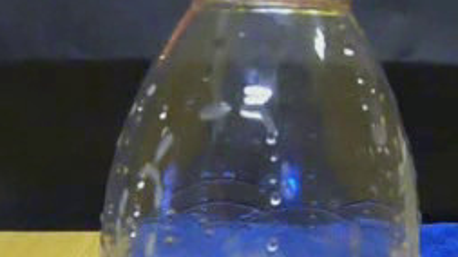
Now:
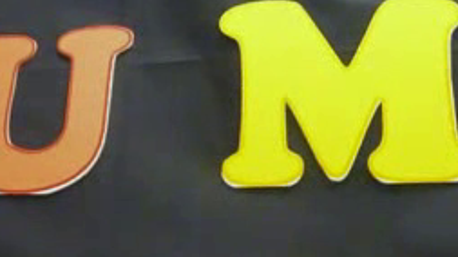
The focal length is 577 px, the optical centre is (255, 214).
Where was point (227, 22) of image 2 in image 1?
out of view
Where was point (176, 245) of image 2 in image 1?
out of view
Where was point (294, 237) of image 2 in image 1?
out of view
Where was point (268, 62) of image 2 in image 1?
out of view
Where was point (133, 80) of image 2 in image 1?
out of view
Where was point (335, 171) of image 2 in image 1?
out of view
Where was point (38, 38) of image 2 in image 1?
out of view
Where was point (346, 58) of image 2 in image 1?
out of view
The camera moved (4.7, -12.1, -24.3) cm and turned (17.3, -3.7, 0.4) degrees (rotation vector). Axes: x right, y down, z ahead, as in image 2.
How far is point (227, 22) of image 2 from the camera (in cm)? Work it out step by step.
Same point in image 1: out of view, so can't triangulate
Depth by eye ≈ 79.9 cm
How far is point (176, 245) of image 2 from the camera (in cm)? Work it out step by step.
Same point in image 1: out of view, so can't triangulate
Depth by eye ≈ 77.1 cm
